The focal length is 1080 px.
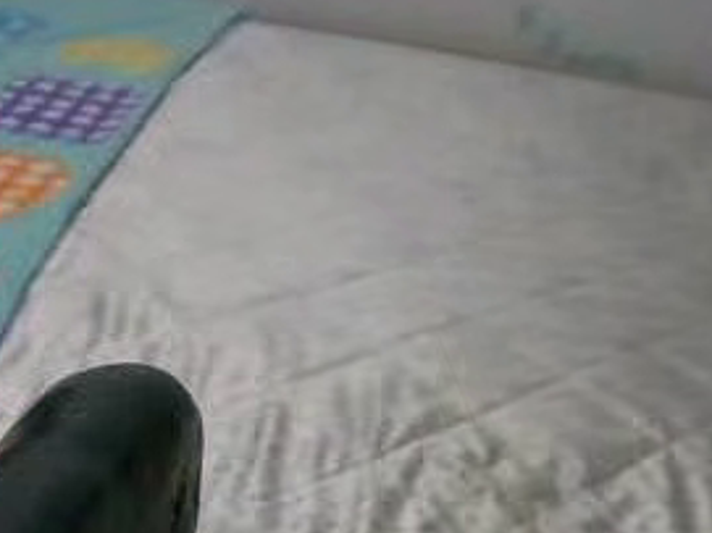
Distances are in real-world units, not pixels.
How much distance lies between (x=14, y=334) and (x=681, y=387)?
0.49 meters

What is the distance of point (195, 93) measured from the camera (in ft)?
3.94

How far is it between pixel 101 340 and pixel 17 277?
0.10 m

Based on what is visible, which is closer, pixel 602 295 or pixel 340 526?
pixel 340 526

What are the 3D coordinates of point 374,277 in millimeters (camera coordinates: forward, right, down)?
(892, 17, 10)

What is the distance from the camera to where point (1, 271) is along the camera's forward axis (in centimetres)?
84.0

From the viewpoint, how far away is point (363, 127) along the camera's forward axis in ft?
3.85

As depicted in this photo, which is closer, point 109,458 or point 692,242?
point 109,458

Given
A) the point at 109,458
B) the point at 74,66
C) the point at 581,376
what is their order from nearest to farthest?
the point at 109,458 < the point at 581,376 < the point at 74,66

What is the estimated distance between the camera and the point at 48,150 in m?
1.02

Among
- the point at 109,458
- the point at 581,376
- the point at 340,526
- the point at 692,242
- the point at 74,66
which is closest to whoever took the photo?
the point at 109,458

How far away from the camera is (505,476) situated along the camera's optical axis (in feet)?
2.24

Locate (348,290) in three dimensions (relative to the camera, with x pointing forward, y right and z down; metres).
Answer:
(0.870, -0.004, 0.020)

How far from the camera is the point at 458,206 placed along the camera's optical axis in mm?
1028

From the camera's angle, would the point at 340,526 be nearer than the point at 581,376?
Yes

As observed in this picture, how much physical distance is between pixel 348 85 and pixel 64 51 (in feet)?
1.02

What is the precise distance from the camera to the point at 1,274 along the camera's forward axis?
0.84 m

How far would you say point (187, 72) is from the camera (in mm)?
1244

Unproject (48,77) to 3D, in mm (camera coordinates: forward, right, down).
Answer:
(1165, -310, -191)

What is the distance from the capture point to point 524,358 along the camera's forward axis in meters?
0.81

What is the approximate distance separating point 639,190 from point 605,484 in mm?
503

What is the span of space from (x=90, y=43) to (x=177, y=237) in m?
0.43

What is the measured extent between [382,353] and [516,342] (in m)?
0.11
